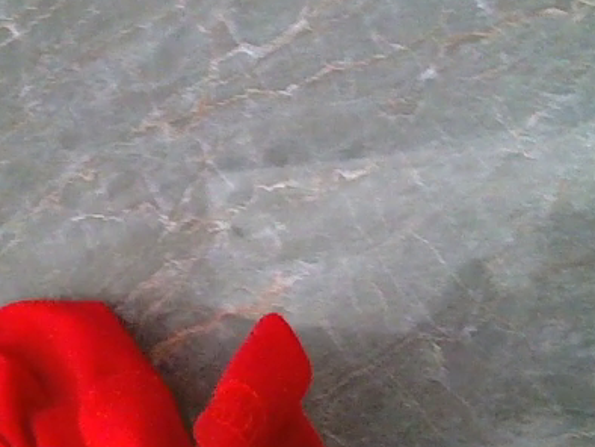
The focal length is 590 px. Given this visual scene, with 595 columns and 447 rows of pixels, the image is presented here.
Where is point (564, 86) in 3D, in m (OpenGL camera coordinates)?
(0.084, 0.043, -0.199)

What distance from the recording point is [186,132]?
256 millimetres

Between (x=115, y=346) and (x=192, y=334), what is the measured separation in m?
0.034

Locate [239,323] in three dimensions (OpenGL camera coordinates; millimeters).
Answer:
(-24, -42, -243)

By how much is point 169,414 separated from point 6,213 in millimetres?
150

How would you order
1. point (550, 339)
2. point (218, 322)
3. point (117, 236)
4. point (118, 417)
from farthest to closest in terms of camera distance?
1. point (117, 236)
2. point (218, 322)
3. point (118, 417)
4. point (550, 339)

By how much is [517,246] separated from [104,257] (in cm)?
17.9

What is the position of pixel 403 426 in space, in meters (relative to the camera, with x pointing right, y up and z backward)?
(0.038, -0.074, -0.215)

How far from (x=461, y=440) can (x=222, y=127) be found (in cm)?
15.1

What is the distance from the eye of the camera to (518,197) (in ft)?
0.665

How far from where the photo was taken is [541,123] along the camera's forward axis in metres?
0.201

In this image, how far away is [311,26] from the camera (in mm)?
234

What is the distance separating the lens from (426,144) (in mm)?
215

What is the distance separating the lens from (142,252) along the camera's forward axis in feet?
0.867

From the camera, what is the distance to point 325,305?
0.229 m

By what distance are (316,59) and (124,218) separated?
11.2 cm

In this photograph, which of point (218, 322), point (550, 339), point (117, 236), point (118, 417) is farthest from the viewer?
point (117, 236)

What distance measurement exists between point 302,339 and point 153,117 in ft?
0.390

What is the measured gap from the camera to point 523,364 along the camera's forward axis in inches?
7.89

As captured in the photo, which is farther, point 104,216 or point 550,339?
point 104,216

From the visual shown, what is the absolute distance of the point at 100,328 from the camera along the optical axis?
252 mm

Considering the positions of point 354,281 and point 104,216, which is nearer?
point 354,281

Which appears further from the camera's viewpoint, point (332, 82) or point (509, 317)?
point (332, 82)
